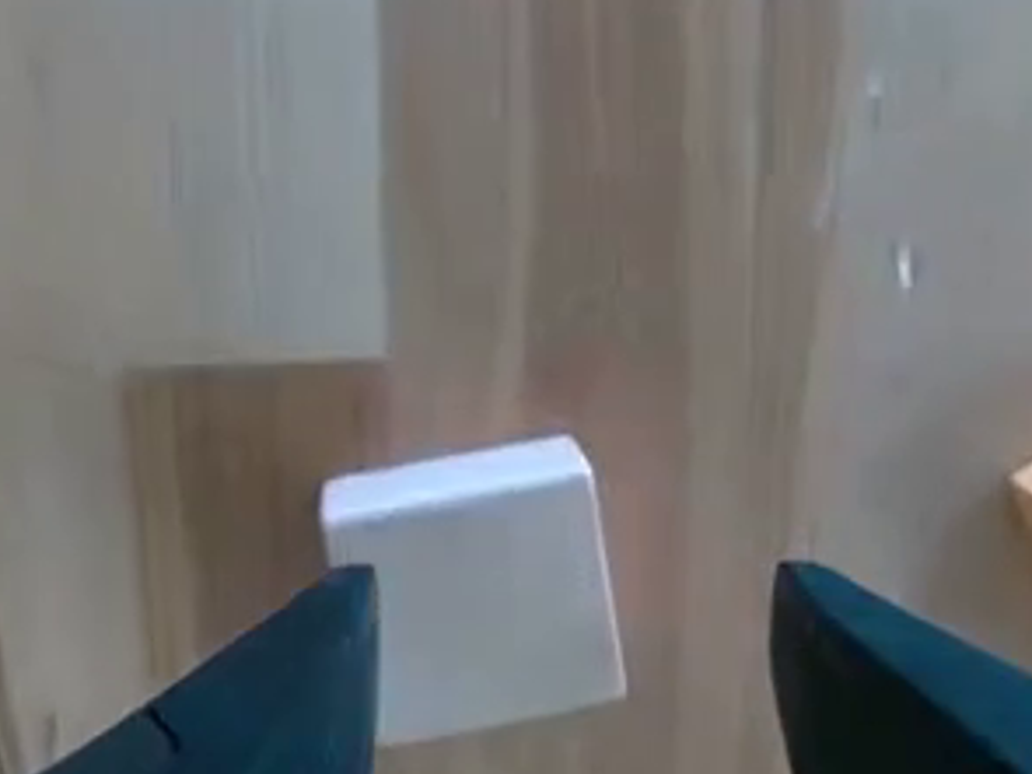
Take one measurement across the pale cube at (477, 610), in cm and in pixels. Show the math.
Real size: about 3.3 cm
Opposite edges: (447, 458), (501, 725)
Size in pixels = sqrt((501 - 447)^2 + (725 - 458)^2) = 272 px
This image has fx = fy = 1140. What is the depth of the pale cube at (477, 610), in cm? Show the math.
Distance from the camera = focal length * real size / size in pixels = 1140 * 3.3 / 272 = 13.8 cm
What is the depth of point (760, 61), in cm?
13.2
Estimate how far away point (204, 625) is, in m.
0.142
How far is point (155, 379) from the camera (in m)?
0.134
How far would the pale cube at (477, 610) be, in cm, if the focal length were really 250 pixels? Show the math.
Distance from the camera = focal length * real size / size in pixels = 250 * 3.3 / 272 = 3.0 cm
